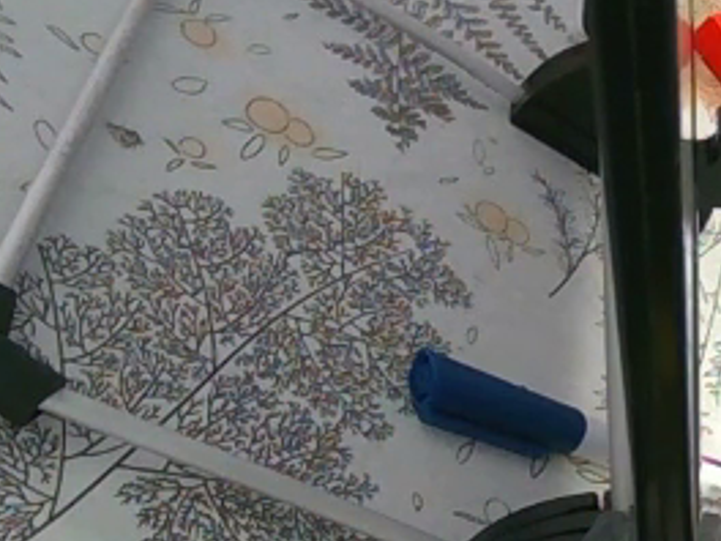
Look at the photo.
Question: Estimate the distance that separates the spot at (277,424) and the spot at (547,137). (in metres)
Answer: 0.138 meters

Question: Estimate the distance that separates the spot at (471,170) and the spot at (465,408). (in metres)
Answer: 0.081 meters

Question: Estimate the distance that separates the spot at (25,222) and the spot at (678,143). (in metres)
Answer: 0.175 meters

